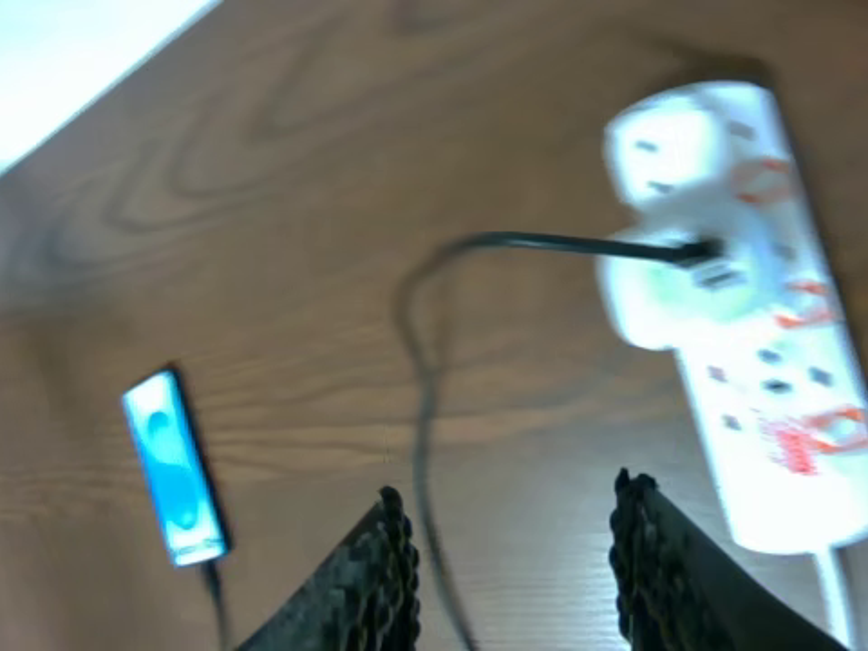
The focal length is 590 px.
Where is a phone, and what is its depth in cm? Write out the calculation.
Pixel: (160, 418)
Opposite edges: (146, 378), (202, 562)
Size in the image = √((202 - 146)² + (562 - 378)²) = 192 px
Physical size ≈ 15.7 cm
Distance from the camera = focal length · physical size / size in the image = 590 · 15.7 / 192 = 48.2 cm
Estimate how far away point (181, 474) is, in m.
0.473
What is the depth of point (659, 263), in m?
0.235
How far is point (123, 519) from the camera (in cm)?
53.4
